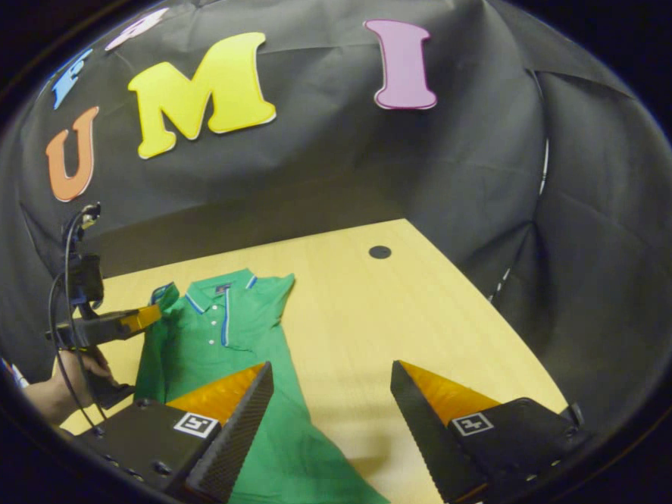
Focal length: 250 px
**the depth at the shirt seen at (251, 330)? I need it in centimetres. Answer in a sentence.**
It's about 37.1 cm away.

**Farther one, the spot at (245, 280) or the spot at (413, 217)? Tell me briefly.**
the spot at (413, 217)

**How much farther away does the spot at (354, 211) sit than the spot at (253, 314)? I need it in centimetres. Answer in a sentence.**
My estimate is 21.3 cm.

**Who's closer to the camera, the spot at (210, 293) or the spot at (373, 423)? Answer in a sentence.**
The spot at (373, 423) is closer.

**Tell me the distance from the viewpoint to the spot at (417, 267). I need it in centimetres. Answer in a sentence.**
That's 49.9 cm.

